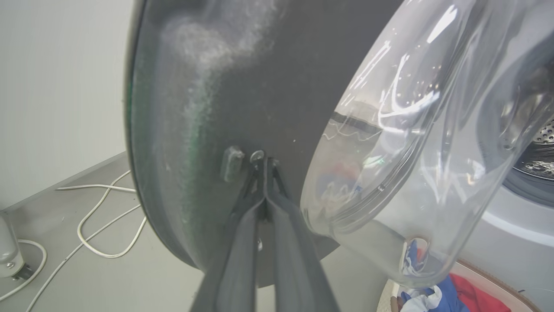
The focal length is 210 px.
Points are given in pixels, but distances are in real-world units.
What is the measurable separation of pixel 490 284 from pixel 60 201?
133.1cm

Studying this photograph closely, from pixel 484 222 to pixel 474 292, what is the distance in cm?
15.0

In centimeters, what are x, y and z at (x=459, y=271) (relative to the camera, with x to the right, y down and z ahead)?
(41.8, 27.6, 45.4)

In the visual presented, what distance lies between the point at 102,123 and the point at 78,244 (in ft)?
1.526

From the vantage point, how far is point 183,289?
52.0 cm

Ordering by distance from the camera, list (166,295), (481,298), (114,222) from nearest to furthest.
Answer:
(481,298) → (166,295) → (114,222)

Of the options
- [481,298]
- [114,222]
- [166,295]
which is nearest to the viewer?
[481,298]

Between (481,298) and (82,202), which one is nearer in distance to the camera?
(481,298)

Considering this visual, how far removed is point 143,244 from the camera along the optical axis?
630mm

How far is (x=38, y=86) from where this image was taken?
60.7 cm

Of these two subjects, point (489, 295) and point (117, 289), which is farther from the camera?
point (117, 289)

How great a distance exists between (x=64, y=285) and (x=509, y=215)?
1090 mm

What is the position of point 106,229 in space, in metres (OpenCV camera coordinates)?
(-0.553, 0.263, 0.676)

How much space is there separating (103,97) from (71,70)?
0.140 metres

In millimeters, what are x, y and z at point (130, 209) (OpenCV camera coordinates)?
(-513, 217, 742)

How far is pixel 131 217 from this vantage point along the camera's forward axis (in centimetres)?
70.7

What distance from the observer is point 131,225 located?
26.65 inches

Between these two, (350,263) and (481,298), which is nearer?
(481,298)

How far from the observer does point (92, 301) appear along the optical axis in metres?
0.506

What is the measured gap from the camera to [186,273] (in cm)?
55.6

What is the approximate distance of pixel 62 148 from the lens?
2.549 feet

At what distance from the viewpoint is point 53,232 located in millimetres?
666

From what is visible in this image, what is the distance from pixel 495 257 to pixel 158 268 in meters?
0.842
